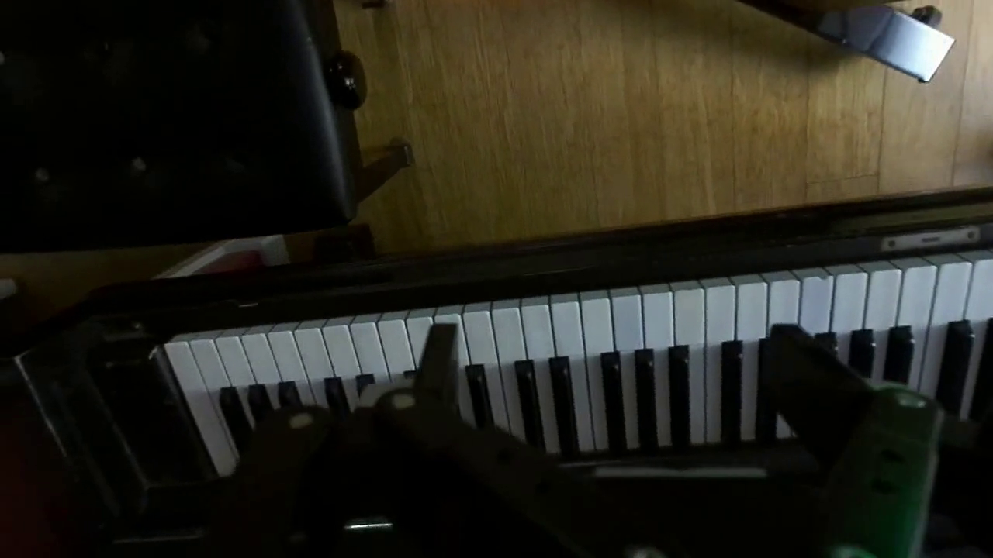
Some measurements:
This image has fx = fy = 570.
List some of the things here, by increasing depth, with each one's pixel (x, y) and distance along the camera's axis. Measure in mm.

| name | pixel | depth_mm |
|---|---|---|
| black piano | [641, 344] | 453 |
| black leather piano bench | [123, 122] | 692 |

